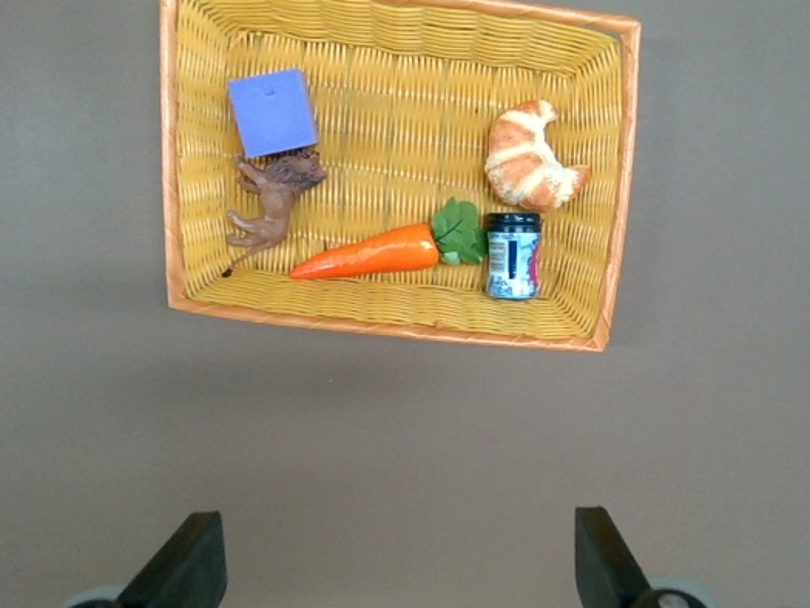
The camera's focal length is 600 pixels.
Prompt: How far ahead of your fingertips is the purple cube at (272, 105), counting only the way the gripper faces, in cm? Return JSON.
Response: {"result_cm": 35.3}

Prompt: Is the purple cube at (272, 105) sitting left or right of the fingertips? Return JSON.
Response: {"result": "left"}

